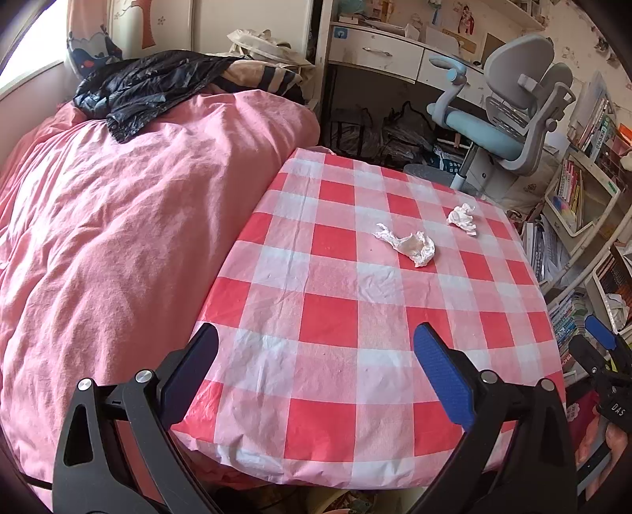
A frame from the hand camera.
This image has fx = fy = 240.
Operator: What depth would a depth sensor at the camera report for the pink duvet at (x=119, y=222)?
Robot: About 0.206 m
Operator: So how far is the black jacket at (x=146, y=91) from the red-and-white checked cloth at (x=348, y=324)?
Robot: About 0.744 m
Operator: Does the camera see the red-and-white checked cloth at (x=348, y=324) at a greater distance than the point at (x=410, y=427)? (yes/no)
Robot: Yes
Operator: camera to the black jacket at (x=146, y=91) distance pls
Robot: About 0.429 m
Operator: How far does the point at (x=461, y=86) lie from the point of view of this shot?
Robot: About 0.502 m
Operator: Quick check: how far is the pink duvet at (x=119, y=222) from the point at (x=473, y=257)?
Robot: About 0.484 m
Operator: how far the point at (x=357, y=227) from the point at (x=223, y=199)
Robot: About 0.181 m
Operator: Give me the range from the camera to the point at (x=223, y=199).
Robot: About 0.289 m
